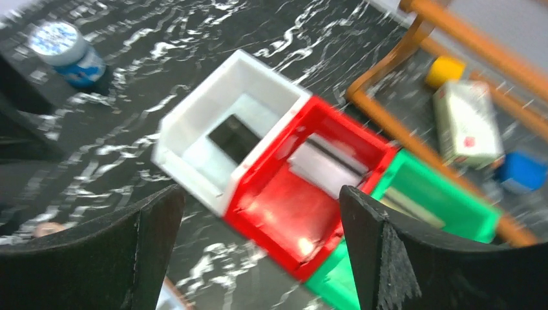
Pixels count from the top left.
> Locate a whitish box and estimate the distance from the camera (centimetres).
x=468, y=123, 35.9 cm
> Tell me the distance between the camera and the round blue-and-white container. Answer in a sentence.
Its depth is about 38.3 cm.
